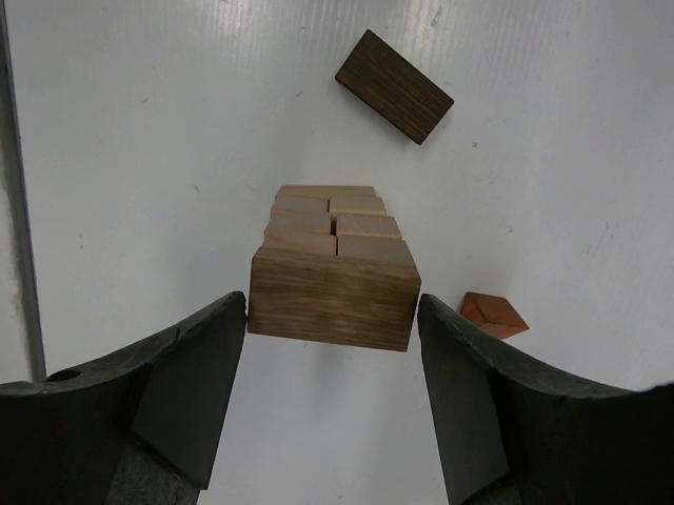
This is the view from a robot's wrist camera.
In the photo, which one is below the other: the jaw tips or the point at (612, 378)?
the point at (612, 378)

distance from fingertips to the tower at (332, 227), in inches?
2.2 inches

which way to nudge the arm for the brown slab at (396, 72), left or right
right

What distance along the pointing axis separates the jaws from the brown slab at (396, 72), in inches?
5.1 inches

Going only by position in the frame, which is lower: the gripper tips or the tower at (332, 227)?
the gripper tips

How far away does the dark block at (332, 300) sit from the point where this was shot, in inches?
5.7 inches

